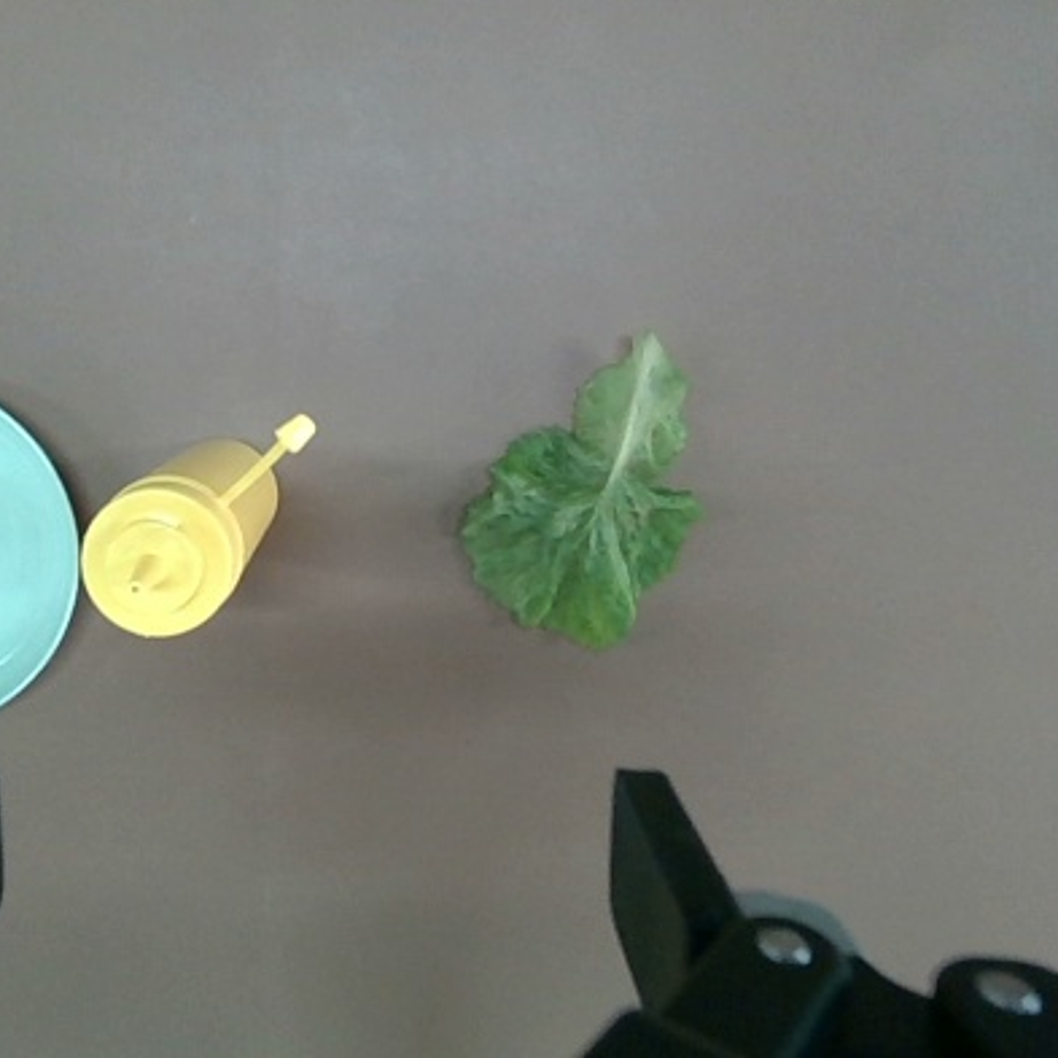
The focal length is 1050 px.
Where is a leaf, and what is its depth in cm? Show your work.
Position in the image: (574, 531)
Edges: (517, 615), (677, 370)
Apparent size = √((677 − 517)² + (615 − 370)²) = 293 px
True size ≈ 16.2 cm
Depth = focal length × true size / apparent size = 1050 × 16.2 / 293 = 58.1 cm
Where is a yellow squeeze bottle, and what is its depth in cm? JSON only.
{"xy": [168, 553], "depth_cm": 40.8}
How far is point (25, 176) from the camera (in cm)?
56.4
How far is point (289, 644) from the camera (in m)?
0.590
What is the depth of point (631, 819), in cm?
13.6
